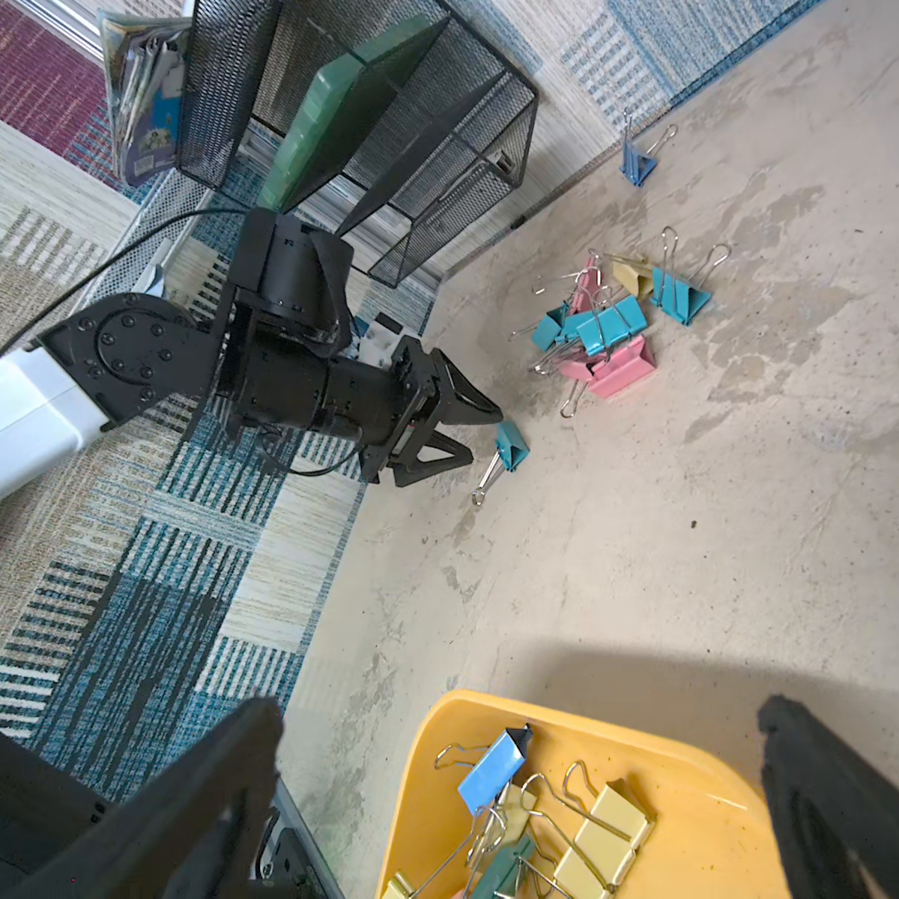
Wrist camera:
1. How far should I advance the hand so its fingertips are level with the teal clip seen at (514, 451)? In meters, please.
0.365m
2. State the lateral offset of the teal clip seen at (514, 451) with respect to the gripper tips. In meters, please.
left: 0.007m
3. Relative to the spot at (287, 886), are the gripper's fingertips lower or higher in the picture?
higher
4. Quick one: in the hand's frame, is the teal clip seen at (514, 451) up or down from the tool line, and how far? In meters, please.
down: 0.132m
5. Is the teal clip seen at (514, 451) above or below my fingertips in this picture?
above
